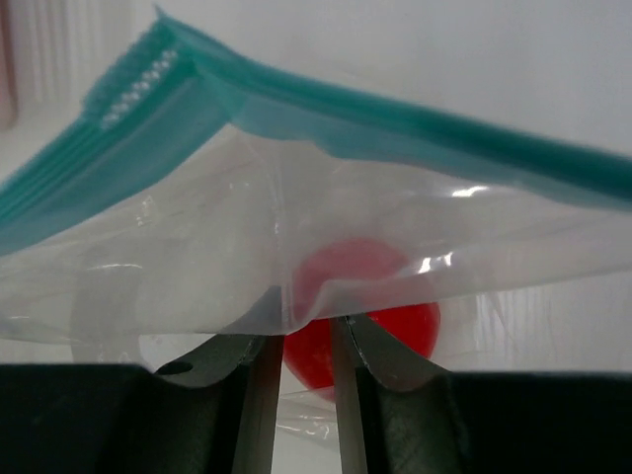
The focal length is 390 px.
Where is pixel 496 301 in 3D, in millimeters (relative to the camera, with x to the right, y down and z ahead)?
(101, 34, 216)

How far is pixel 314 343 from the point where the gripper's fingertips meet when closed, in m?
0.04

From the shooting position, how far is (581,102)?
7.99 inches

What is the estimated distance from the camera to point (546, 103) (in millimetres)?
206

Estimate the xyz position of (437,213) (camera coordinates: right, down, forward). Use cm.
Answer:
(7.3, -1.6, 23.2)

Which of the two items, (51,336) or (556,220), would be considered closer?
(556,220)

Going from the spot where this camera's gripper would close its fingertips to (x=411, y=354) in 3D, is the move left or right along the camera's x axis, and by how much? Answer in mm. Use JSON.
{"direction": "right", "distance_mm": 25}

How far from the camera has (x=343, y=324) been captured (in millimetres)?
109

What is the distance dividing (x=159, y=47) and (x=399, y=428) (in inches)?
10.85

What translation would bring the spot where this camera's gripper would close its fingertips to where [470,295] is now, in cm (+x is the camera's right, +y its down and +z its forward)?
(9.2, 1.1, 7.1)

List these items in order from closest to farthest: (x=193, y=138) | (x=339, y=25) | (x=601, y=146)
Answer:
(x=601, y=146), (x=339, y=25), (x=193, y=138)

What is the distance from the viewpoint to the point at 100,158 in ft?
0.87

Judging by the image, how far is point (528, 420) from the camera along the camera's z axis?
0.03 metres

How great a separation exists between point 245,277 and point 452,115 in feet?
0.53

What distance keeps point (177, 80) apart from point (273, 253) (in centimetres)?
13.1

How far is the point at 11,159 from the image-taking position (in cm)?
27.6

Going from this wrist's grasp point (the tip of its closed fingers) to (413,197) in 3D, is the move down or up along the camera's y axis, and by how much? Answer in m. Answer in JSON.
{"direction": "up", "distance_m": 0.046}

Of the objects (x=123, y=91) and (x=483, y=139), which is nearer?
(x=483, y=139)

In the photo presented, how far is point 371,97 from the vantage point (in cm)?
22.8

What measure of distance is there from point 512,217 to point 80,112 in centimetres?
28.9

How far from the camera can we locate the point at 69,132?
26.6 centimetres

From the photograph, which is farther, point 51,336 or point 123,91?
point 51,336

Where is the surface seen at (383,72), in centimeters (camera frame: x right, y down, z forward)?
(3.9, -9.7, 22.3)

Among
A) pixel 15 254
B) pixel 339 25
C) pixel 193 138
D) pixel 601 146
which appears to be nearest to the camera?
pixel 601 146

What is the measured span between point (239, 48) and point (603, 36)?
0.20 meters

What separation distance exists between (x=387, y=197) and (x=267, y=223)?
8.0cm

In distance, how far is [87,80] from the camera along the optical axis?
26.1 cm
